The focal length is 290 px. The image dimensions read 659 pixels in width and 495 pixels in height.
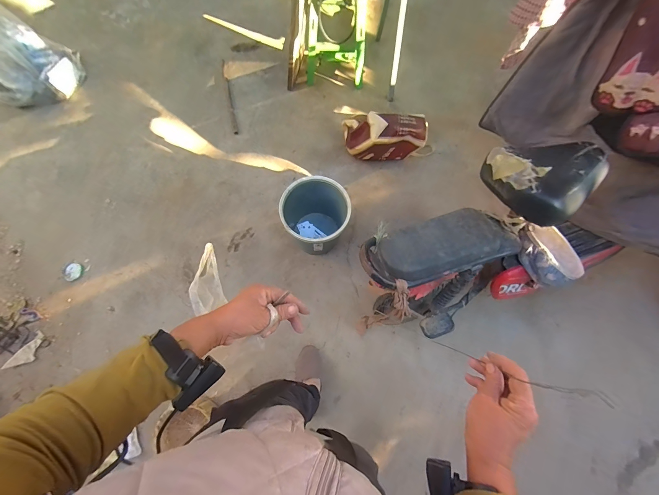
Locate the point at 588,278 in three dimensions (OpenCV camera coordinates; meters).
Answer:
(1.273, 0.153, 1.433)

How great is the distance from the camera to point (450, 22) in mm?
1821

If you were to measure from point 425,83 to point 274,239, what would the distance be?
1.313m

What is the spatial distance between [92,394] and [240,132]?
147.6cm

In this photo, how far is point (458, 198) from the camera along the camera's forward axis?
1.459 m

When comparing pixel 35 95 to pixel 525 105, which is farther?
pixel 35 95

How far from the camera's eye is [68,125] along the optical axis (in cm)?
162.5

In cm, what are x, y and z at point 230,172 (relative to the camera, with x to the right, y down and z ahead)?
(-49.7, -37.9, 147.1)

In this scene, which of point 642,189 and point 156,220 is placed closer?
point 642,189

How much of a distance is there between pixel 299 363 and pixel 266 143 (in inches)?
43.11

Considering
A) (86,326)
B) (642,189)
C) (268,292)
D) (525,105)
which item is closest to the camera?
(268,292)

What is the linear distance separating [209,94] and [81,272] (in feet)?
3.655

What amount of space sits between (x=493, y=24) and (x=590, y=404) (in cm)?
206.3

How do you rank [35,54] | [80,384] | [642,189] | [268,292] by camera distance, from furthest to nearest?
[35,54] > [642,189] > [268,292] > [80,384]

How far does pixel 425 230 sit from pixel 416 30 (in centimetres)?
173.5

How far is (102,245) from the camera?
52.39 inches

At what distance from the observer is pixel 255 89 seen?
1.658 metres

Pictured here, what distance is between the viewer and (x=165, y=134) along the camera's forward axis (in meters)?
1.546

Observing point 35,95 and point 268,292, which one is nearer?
point 268,292

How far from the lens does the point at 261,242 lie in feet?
4.413

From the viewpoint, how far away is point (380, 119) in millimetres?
1236

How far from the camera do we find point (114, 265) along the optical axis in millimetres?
1308

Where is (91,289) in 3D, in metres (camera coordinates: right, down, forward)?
(-1.052, 0.187, 1.289)
